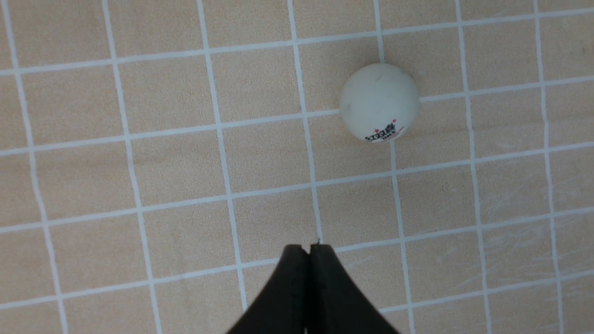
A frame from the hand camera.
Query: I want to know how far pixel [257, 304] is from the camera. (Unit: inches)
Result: 3.3in
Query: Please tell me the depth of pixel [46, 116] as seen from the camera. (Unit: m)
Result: 0.215m
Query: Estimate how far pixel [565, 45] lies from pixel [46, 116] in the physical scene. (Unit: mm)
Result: 293mm
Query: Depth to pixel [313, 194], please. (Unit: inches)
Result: 9.3in
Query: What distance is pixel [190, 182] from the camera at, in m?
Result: 0.226m
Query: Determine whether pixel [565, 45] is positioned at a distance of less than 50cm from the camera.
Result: yes
